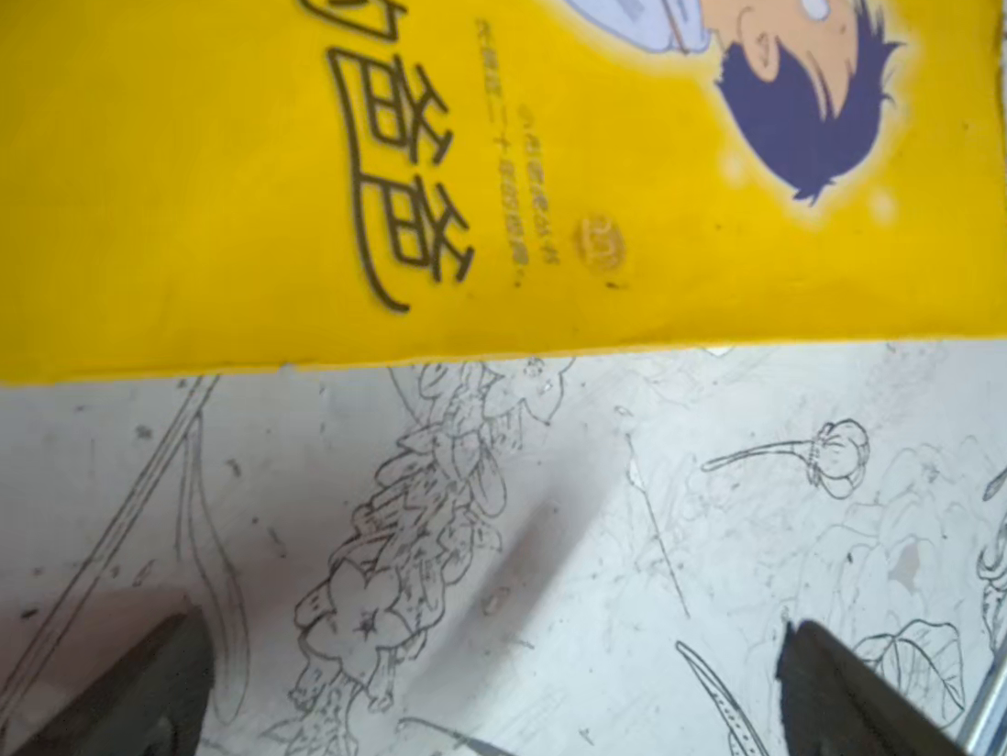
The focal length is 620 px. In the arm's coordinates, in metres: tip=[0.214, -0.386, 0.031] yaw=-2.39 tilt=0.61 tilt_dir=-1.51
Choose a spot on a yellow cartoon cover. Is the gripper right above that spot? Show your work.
Yellow cartoon cover: at (167, 70)
Going straight down, the gripper lands at: (436, 599)
Error right in the picture ≈ -0.042 m
Error up in the picture ≈ 0.081 m
Picture right, in the arm's axes = (cos(yaw), sin(yaw)) = (cos(-2.39), sin(-2.39)) = (-0.731, -0.683)
Picture up, in the arm's axes = (-sin(yaw), cos(yaw)) = (0.683, -0.731)
Move = error right · picture right + error up · picture up = -0.042 · (-0.731, -0.683) + 0.081 · (0.683, -0.731) = (0.086, -0.031) m
Goal = tip + move = (0.214, -0.386) + (0.086, -0.031) = (0.300, -0.417) m
Length of the move = √(0.086² + (-0.031)²) = 0.091 m
Lined up (within 0.02 m)? 0.091 ≥ 0.02, so no
